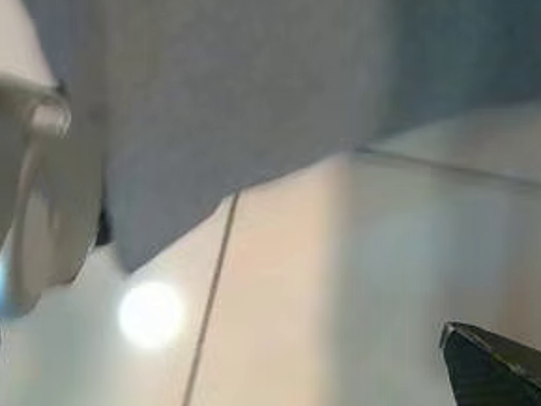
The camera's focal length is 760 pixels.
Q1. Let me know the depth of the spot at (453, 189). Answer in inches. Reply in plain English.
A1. The range from the camera to the spot at (453, 189) is 26.7 inches.

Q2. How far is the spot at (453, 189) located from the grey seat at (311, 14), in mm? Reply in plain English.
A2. The spot at (453, 189) and the grey seat at (311, 14) sit about 197 millimeters from each other.

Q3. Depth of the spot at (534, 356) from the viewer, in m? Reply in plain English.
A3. The depth of the spot at (534, 356) is 0.100 meters.

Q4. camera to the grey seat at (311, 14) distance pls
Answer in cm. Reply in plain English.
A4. From the viewpoint of this photo, the grey seat at (311, 14) is 60.8 centimeters away.

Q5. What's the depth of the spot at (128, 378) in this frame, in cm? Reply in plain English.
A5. The estimated depth of the spot at (128, 378) from the camera is 67.3 centimeters.

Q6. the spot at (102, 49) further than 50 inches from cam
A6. no

